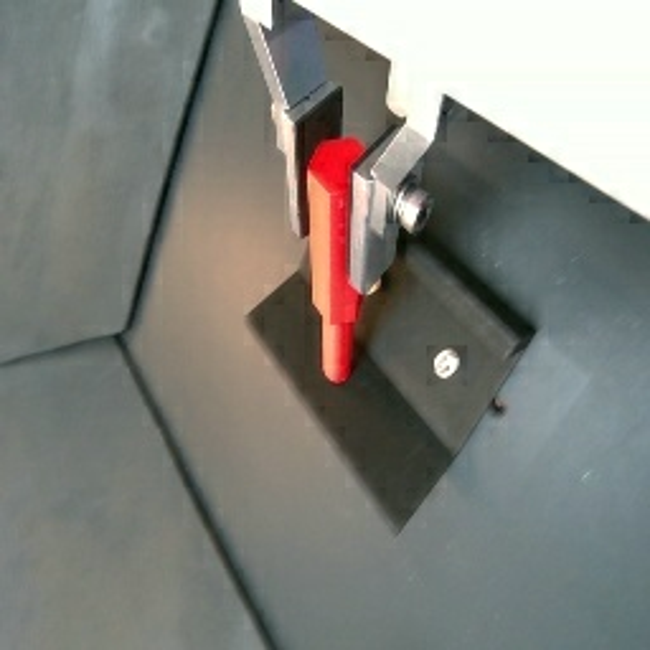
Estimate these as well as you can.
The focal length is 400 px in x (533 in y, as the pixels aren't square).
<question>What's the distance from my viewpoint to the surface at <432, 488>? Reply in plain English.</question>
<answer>The surface at <432, 488> is at a depth of 186 mm.</answer>
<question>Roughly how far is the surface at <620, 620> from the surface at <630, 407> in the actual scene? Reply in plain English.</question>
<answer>Going straight from the surface at <620, 620> to the surface at <630, 407> covers 66 mm.</answer>
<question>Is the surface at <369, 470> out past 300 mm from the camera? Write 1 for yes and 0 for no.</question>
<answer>0</answer>
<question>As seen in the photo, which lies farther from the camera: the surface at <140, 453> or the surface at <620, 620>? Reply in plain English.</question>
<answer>Of the pair the surface at <140, 453> and the surface at <620, 620>, the one farther out is the surface at <140, 453>.</answer>
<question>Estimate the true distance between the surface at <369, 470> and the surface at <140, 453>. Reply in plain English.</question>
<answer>Taking depth into account, the surface at <369, 470> and the surface at <140, 453> are 234 mm apart.</answer>
